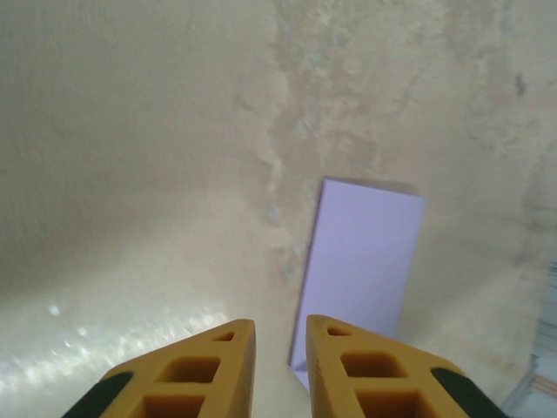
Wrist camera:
Give me the range from the camera to the paper at pixel (366, 231). Answer in a sentence.
The distance between the lens and the paper at pixel (366, 231) is 20.0 centimeters.

Which direction and how far sideways to align the fingertips with the paper at pixel (366, 231)? Answer in a sentence.
In the left-right direction, the paper at pixel (366, 231) is displaced from the claw by 5.3 centimeters to the right.

